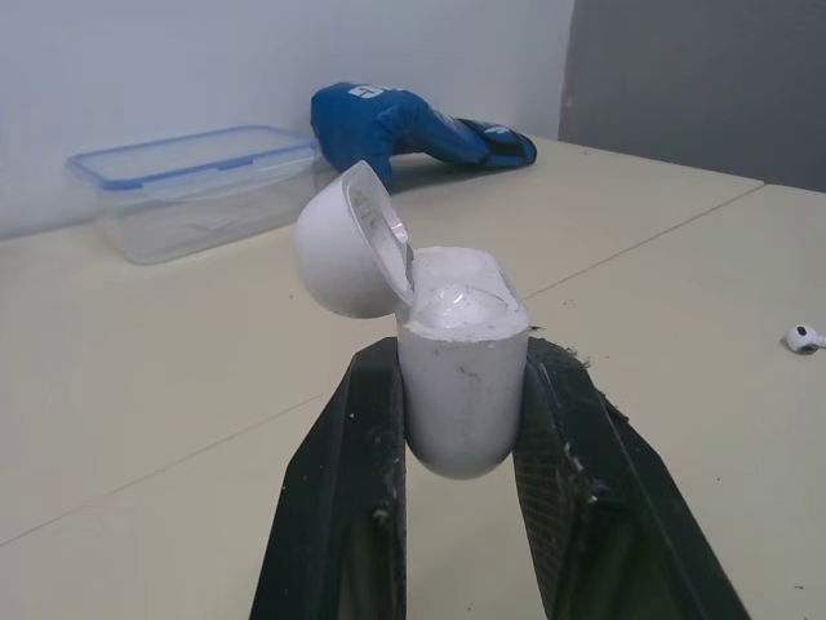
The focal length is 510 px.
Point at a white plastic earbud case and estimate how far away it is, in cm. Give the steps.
Position in the image: (462, 323)
Opposite edges: (338, 177), (511, 444)
Apparent size = sqrt((511 - 338)^2 + (444 - 177)^2) = 318 px
Physical size: about 4.9 cm
Depth = focal length * physical size / apparent size = 510 * 4.9 / 318 = 7.9 cm
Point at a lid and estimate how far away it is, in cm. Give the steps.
Position in the image: (354, 255)
Opposite edges: (322, 191), (382, 315)
Apparent size = sqrt((382 - 322)^2 + (315 - 191)^2) = 138 px
Physical size: about 2.0 cm
Depth = focal length * physical size / apparent size = 510 * 2.0 / 138 = 7.4 cm
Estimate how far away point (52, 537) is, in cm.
20.2
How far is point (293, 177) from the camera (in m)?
0.491
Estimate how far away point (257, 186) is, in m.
0.464
